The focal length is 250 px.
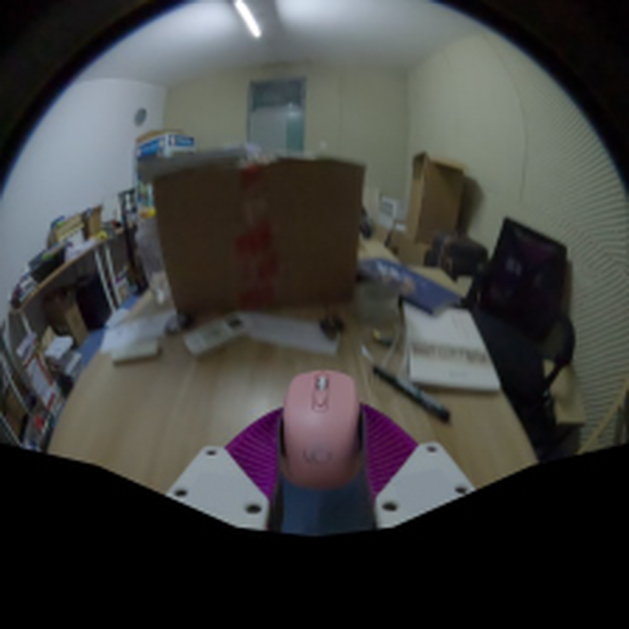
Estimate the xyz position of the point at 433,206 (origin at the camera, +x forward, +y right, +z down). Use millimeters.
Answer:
(1756, 1003, -906)

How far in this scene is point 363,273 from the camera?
24.90 inches

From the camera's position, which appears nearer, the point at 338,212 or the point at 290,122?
the point at 338,212

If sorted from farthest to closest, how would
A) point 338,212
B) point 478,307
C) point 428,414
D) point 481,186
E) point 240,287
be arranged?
point 481,186 → point 478,307 → point 240,287 → point 338,212 → point 428,414

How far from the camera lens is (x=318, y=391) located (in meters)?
0.145

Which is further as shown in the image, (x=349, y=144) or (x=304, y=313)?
(x=349, y=144)

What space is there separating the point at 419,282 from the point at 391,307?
0.203 metres

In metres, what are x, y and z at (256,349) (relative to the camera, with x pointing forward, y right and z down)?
(0.420, -0.102, 0.063)

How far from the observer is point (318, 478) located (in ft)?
0.397

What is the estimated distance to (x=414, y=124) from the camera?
2.544 metres

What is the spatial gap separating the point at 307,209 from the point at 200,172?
0.709ft

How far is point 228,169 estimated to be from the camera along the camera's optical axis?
36.5cm

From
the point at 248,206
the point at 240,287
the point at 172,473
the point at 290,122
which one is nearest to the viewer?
the point at 172,473

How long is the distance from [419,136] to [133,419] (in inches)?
150.03

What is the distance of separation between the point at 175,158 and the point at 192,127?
149.65 inches

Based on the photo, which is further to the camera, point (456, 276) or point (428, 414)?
point (456, 276)

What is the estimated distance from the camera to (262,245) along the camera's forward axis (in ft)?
1.494

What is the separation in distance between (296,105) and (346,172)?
3583 millimetres

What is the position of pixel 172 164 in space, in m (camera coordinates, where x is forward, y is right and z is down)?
(0.355, -0.283, -0.297)

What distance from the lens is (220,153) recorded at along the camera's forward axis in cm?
39.6

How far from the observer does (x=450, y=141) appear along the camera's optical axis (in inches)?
69.89

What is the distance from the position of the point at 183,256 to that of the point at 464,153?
247.8cm

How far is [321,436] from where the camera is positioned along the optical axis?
0.403ft
